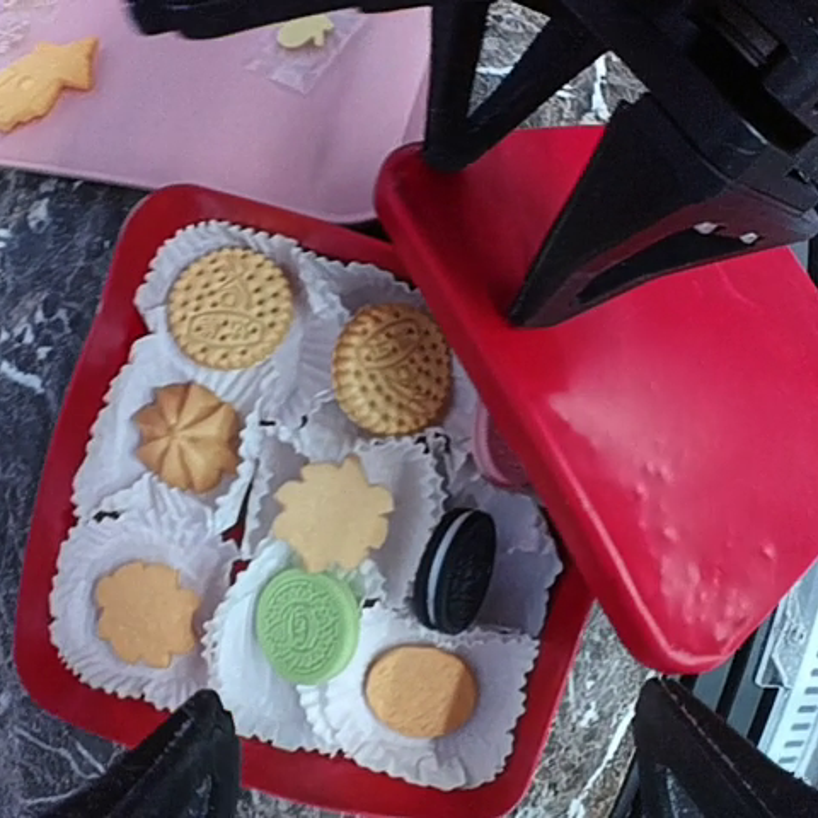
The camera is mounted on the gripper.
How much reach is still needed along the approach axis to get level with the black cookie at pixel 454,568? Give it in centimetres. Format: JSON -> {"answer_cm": 8.7}
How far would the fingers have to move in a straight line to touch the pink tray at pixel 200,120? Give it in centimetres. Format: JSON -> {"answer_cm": 24.2}
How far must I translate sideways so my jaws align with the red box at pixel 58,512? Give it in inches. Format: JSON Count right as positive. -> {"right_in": -5.2}
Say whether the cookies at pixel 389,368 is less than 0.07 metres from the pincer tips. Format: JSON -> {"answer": false}
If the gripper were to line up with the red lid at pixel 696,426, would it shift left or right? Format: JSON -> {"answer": "right"}
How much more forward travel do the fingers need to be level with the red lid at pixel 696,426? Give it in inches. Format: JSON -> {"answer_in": 3.2}
